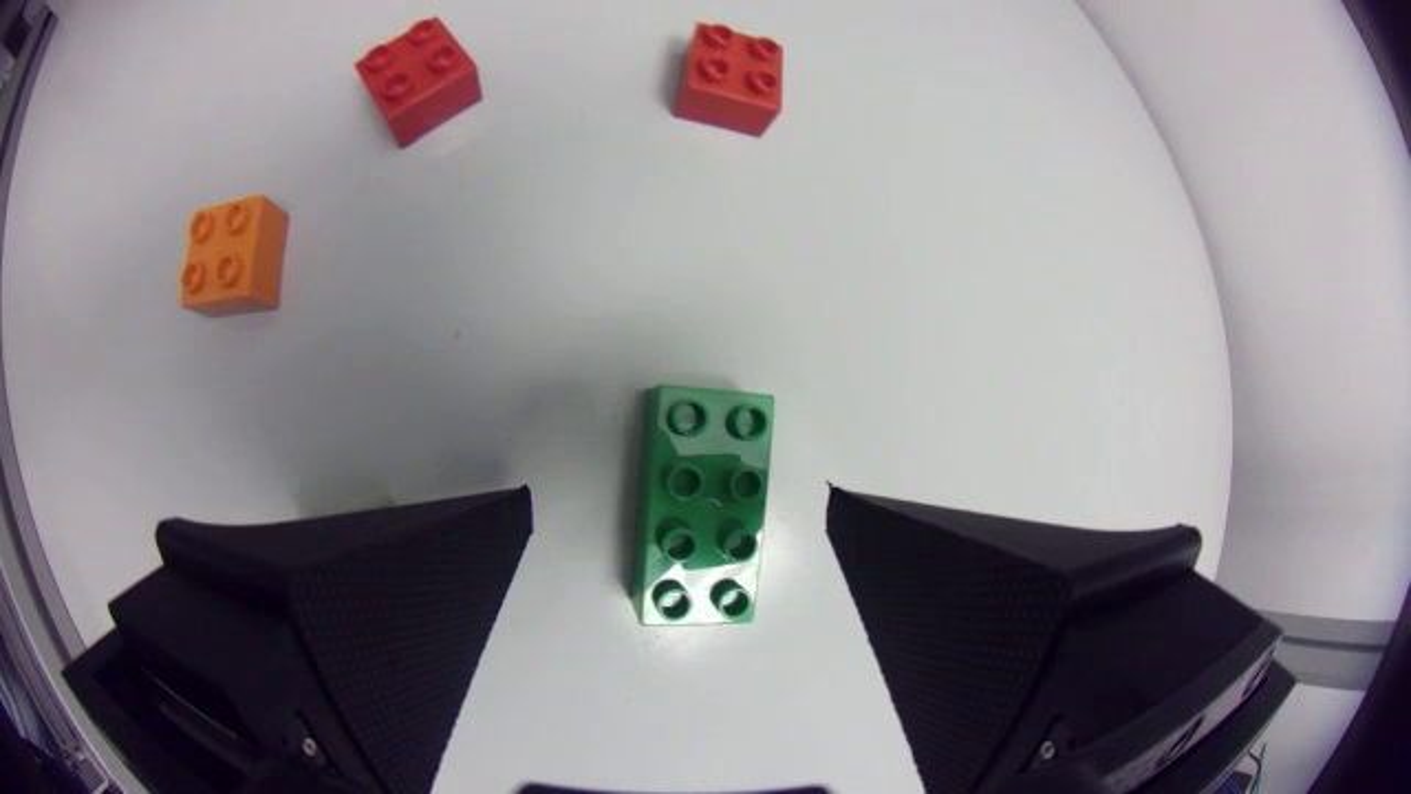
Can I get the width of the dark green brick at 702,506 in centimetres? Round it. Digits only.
3

